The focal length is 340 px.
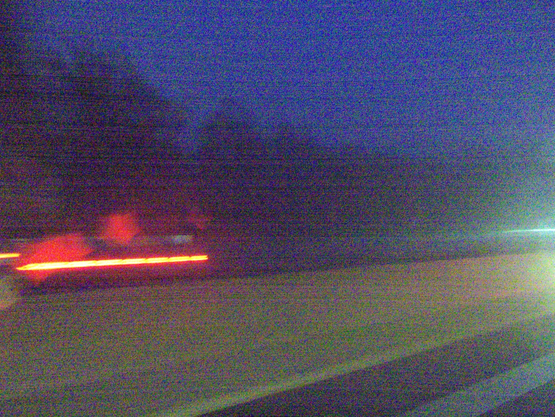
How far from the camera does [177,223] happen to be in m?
33.5

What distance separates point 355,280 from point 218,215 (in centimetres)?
3353

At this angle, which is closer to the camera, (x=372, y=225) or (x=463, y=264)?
(x=463, y=264)

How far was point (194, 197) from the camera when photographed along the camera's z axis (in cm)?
3462

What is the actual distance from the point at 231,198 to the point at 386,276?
34509 mm

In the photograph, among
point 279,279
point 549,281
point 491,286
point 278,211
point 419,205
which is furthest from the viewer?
point 419,205

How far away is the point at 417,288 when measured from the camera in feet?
13.5

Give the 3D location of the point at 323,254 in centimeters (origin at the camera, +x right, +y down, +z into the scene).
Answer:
(73, 72, 548)

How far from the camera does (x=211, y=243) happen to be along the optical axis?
282 inches

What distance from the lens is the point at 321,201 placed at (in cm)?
4432

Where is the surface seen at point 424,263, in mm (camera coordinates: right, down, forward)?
(1849, 667, 4273)

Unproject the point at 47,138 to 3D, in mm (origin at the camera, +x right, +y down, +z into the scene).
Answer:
(-14200, -4122, 21317)

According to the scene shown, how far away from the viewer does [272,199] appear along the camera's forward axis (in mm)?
39251

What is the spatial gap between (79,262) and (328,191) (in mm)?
40786

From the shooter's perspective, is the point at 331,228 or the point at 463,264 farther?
the point at 331,228

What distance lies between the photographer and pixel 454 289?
4488 millimetres

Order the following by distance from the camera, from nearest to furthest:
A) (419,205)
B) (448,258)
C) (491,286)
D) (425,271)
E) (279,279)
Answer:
(279,279) → (425,271) → (448,258) → (491,286) → (419,205)

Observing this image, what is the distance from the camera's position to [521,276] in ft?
17.4

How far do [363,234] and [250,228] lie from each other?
14.9 m

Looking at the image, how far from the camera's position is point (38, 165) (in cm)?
2896

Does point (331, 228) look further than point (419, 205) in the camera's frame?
No

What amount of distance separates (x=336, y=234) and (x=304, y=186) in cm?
908

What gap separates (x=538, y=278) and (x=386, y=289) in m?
3.52
